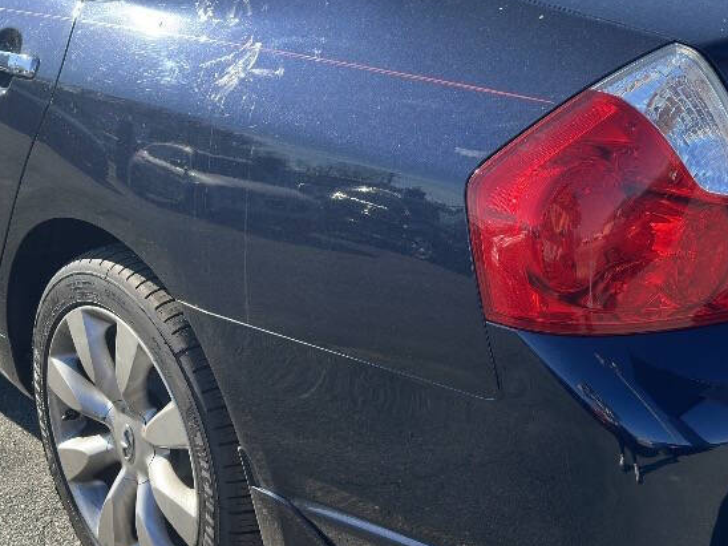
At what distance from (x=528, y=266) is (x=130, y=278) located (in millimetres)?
919

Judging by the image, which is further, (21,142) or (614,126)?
(21,142)

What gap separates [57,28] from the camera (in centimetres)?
256

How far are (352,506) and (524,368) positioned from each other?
48 cm

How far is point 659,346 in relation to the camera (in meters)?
1.75

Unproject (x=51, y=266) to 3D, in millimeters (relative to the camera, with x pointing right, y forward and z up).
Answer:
(-676, 2793, 15)

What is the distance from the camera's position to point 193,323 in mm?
2263

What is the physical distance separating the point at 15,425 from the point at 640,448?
224cm

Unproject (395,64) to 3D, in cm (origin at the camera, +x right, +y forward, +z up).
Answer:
(5, 197, 32)

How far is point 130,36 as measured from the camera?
2.39 metres

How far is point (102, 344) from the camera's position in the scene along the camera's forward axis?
2.54 metres

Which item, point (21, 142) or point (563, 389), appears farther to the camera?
point (21, 142)

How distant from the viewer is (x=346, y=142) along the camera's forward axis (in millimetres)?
1973

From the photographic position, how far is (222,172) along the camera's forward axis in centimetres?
214

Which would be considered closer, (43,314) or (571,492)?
(571,492)

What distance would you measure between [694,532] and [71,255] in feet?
4.88

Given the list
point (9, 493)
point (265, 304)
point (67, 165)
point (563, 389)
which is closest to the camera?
point (563, 389)

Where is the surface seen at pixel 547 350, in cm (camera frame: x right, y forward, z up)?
(25, 174, -10)

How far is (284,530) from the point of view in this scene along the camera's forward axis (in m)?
2.23

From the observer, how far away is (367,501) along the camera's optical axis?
2.07 m

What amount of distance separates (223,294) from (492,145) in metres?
0.60

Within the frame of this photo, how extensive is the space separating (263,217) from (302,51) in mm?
282

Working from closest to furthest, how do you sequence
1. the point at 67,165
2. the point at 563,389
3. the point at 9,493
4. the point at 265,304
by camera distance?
the point at 563,389 → the point at 265,304 → the point at 67,165 → the point at 9,493
